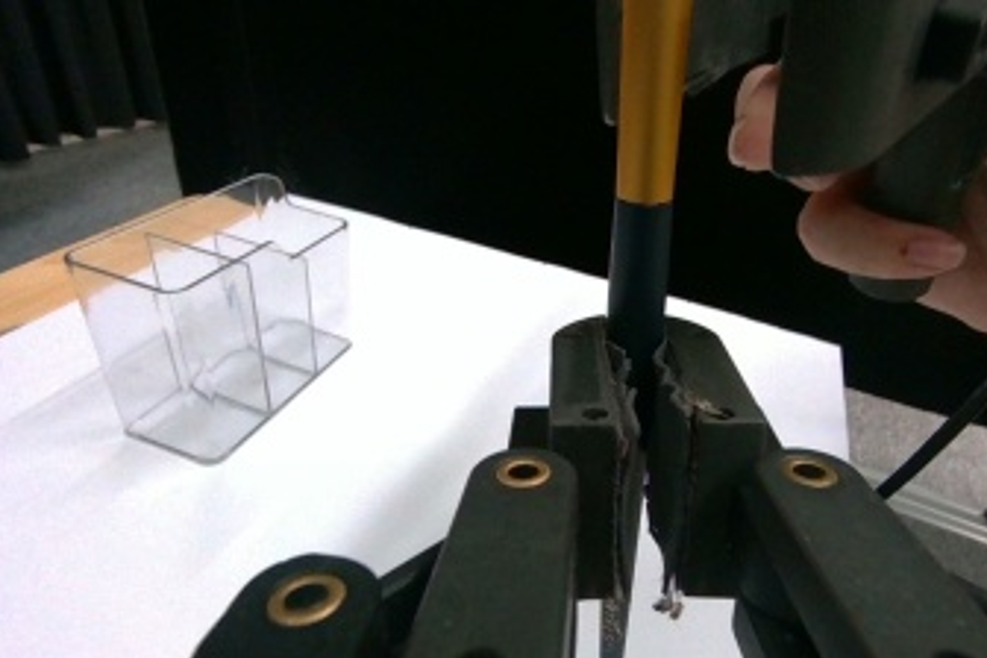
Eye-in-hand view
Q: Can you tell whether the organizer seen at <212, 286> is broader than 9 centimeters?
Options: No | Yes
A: Yes
